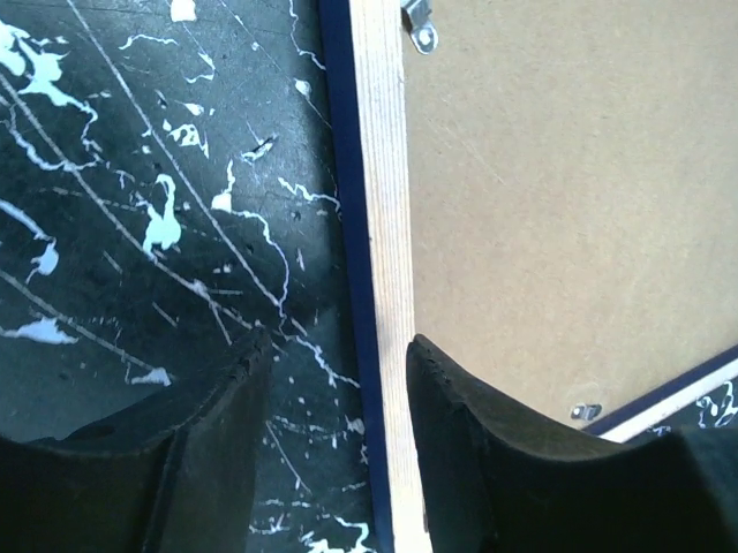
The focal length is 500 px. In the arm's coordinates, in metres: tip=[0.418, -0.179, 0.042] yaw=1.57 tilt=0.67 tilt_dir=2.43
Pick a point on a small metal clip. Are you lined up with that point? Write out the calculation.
Small metal clip: pixel (423, 39)
Where the gripper would land if it went straight down: (306, 311)
Error right in the image ≈ 0.038 m
Error up in the image ≈ 0.084 m
Image right, in the arm's axes = (cos(yaw), sin(yaw)) = (cos(1.57), sin(1.57)) = (0.001, 1.000)
Image up, in the arm's axes = (-sin(yaw), cos(yaw)) = (-1.000, 0.001)
Move = error right × image right + error up × image up = 0.038 × (0.001, 1.000) + 0.084 × (-1.000, 0.001) = (-0.084, 0.038) m
Target = tip + move = (0.418, -0.179) + (-0.084, 0.038) = (0.334, -0.141) m
Distance to move = √((-0.084)² + 0.038²) = 0.092 m
Lined up (within 0.02 m)? 0.092 ≥ 0.02, so no
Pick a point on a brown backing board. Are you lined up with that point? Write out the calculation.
Brown backing board: pixel (627, 123)
Where the gripper would land if it went straight down: (306, 311)
Error right in the image ≈ 0.142 m
Error up in the image ≈ 0.057 m
Image right, in the arm's axes = (cos(yaw), sin(yaw)) = (cos(1.57), sin(1.57)) = (0.001, 1.000)
Image up, in the arm's axes = (-sin(yaw), cos(yaw)) = (-1.000, 0.001)
Move = error right × image right + error up × image up = 0.142 × (0.001, 1.000) + 0.057 × (-1.000, 0.001) = (-0.057, 0.142) m
Target = tip + move = (0.418, -0.179) + (-0.057, 0.142) = (0.361, -0.037) m
Distance to move = √((-0.057)² + 0.142²) = 0.153 m
Lined up (within 0.02 m)? 0.153 ≥ 0.02, so no
